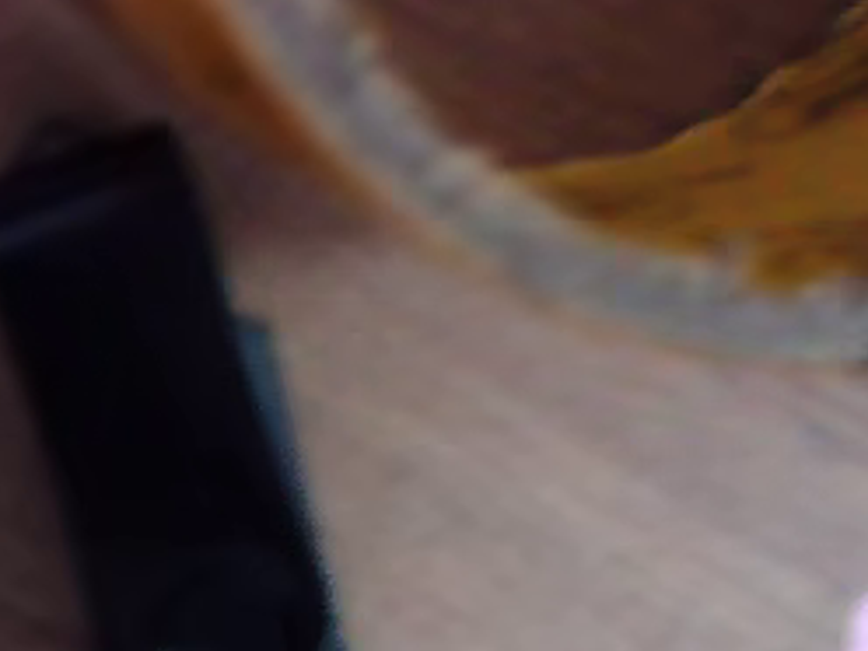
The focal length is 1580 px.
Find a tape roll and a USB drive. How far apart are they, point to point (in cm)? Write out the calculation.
Tape roll: at (694, 8), depth ~ 13.1 cm
USB drive: at (176, 533), depth ~ 12.2 cm
Difference in the image plane ~ 6.0 cm
Depth difference = 13.1 - 12.2 = 0.9 cm
Distance = sqrt(difference in the image plane**2 + depth difference**2) = sqrt(6.0**2 + 0.9**2) = 6.1 cm
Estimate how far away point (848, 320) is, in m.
0.086
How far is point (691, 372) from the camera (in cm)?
14.1
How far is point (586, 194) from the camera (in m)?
0.122
